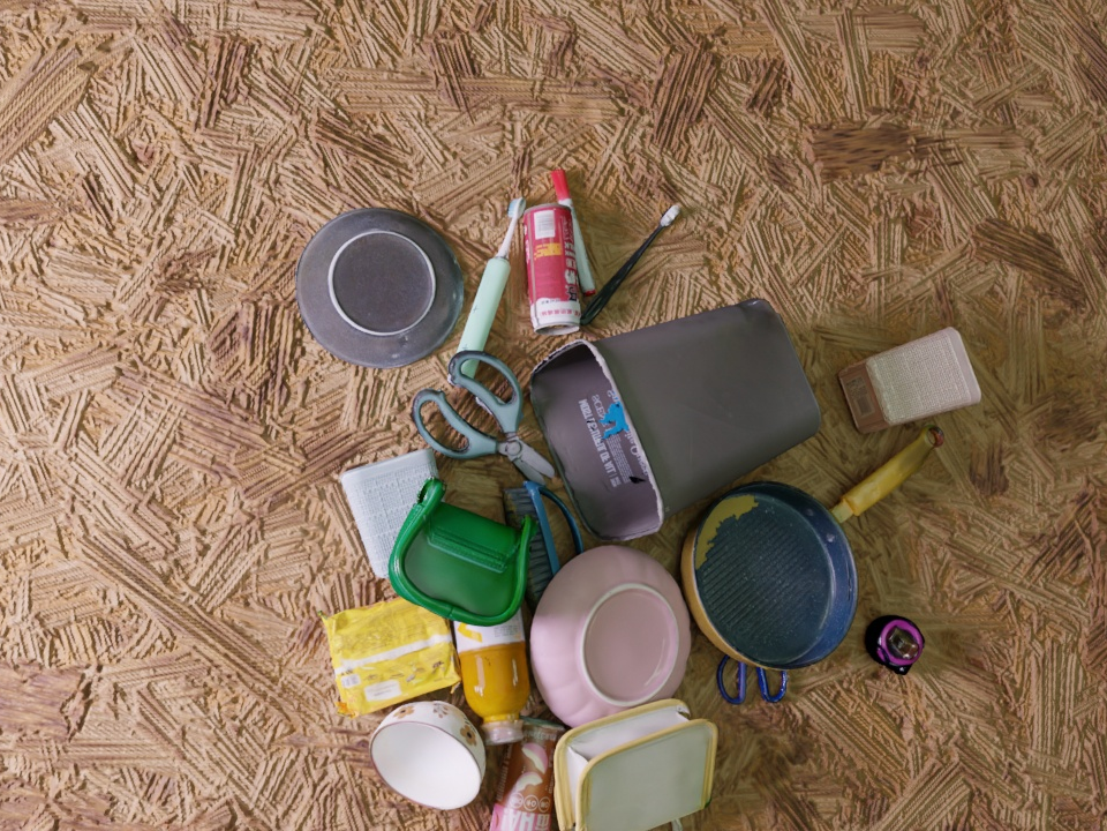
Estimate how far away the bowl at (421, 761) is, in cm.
102.3
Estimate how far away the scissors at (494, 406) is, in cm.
110.4
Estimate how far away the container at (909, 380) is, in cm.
117.8
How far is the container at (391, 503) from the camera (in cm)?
105.3
